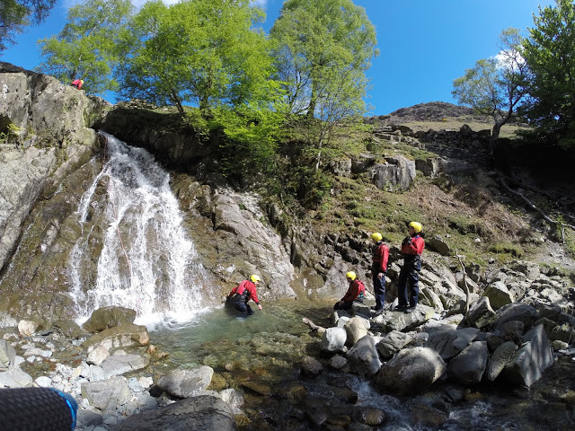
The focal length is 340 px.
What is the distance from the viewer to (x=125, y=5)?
82.0 ft

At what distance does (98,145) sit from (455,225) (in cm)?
1736

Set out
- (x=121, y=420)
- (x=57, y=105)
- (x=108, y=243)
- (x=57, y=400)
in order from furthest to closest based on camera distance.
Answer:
(x=57, y=105), (x=108, y=243), (x=121, y=420), (x=57, y=400)

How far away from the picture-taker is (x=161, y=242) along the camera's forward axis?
12.3 m

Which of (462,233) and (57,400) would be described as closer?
(57,400)

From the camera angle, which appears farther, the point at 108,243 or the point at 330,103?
the point at 330,103

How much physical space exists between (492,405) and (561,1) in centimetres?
2623

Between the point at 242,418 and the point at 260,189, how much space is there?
12360 millimetres

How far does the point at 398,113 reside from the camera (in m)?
44.7

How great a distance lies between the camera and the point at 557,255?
15.0 metres

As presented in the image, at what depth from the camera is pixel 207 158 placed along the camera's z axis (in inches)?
672

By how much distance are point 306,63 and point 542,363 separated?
1832 centimetres

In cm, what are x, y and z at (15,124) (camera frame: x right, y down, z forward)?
(-953, -320, 1179)

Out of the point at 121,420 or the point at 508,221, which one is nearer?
the point at 121,420

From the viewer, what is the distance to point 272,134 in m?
17.0

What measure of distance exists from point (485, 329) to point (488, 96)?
23.0m

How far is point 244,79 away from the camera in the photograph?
17281 millimetres

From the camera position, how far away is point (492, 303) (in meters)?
8.27

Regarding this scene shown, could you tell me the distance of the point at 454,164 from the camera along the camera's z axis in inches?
834

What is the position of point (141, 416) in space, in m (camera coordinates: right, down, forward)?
(-1.79, 2.46, 4.11)

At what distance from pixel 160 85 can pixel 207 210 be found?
7657 mm

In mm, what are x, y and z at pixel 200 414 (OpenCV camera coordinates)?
(-1043, 2394, 4047)

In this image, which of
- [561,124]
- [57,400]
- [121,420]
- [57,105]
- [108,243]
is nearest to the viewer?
[57,400]
